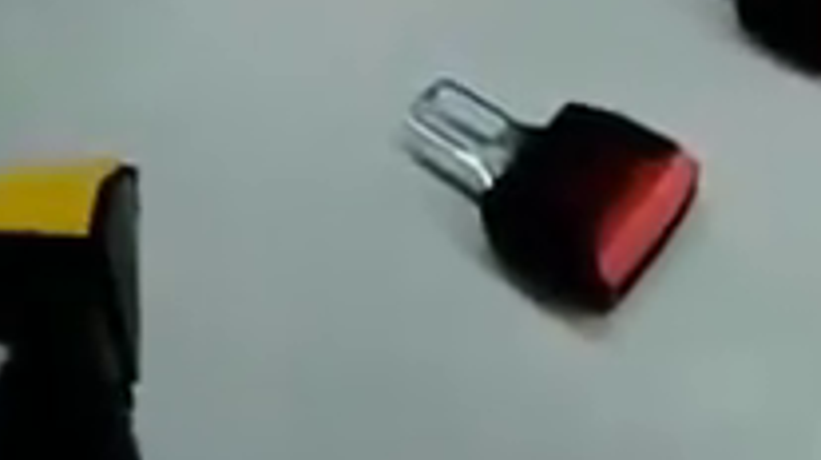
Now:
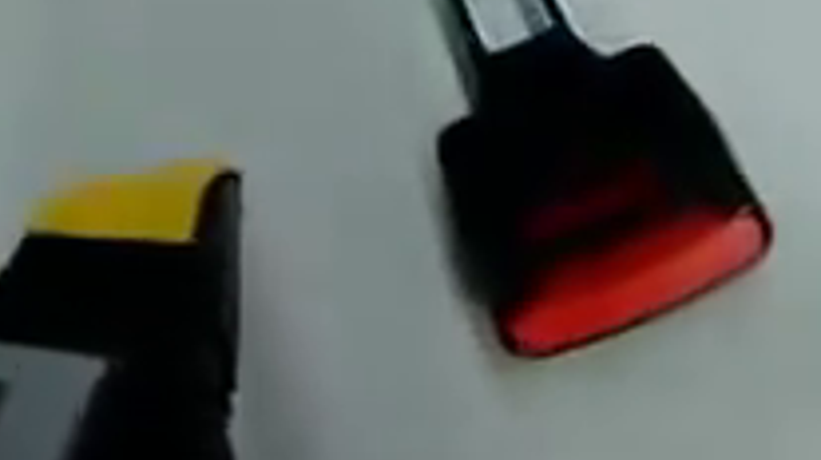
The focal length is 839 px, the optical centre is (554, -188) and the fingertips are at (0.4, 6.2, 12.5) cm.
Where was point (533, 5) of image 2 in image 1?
[482, 113]
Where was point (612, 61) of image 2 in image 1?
[554, 108]
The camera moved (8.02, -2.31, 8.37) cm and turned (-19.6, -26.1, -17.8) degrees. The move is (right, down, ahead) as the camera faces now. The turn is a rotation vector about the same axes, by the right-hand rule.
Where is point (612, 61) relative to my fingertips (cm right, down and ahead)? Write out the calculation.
In image 1: (554, 108)
Lens distortion: small
Corrected for the turn = (554, 108) rotated by (19.6, 26.1, 17.8) degrees = (896, -131)
Disparity in x = 896 - 612 = 284 px
Pixels from centre = 896 - 554 = 342 px
Depth = (focal length * move right - pixels from centre * move ahead) / disparity = (839 * 8.02 - 342 * 8.37) / 284 = (6728.78 - 2862.54) / 284 = 3866.24 / 284 = 13.6 cm
Right of the camera ~ 1.0 cm
Down from the camera ~ 4.2 cm
Offset = (right, down, depth) - fingertips = (1.0, 4.2, 13.6) - (0.4, 6.2, 12.5) = (0.6, -2.0, 1.1) cm
Between the fingers? no
